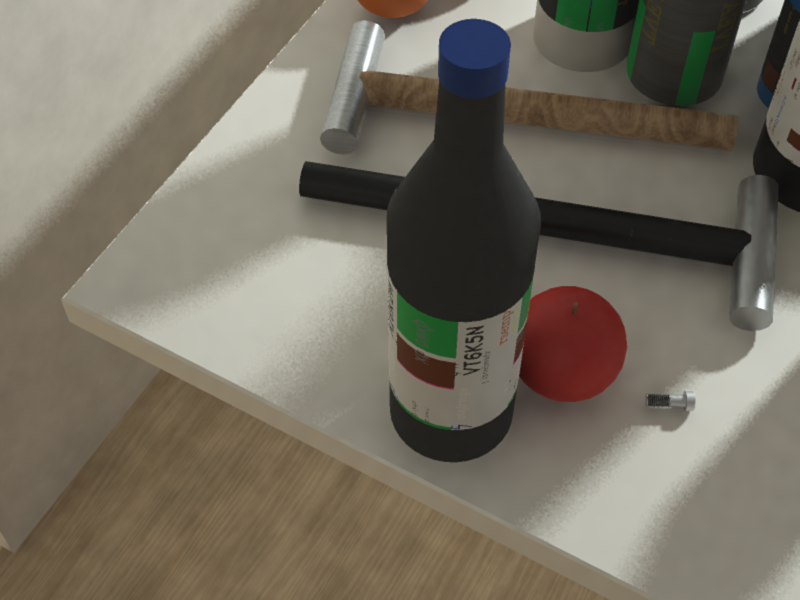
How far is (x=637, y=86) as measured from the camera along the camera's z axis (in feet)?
2.969

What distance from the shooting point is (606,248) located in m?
0.831

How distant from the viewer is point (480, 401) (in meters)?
0.684

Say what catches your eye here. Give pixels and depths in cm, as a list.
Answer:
- bottle (461, 261): 58.1 cm
- hammer (520, 105): 87.5 cm

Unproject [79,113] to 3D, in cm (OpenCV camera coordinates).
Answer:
(-30.9, -18.0, 119.0)

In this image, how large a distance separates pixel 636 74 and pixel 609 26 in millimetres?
40

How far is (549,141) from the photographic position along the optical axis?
886 mm

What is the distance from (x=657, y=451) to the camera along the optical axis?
0.743 metres

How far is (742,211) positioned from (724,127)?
7.3 centimetres

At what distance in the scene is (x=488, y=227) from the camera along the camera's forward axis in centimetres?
57.4

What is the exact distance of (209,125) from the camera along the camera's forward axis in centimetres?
142.9

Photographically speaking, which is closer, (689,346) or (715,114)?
(689,346)

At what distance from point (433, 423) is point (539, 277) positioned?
0.159 m

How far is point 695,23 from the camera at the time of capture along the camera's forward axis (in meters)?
0.833

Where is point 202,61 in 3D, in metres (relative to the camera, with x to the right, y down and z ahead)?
(-0.216, -0.261, 1.356)

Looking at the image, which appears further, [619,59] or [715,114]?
[619,59]

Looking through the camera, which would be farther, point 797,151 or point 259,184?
point 259,184

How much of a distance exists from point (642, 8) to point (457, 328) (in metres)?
0.353
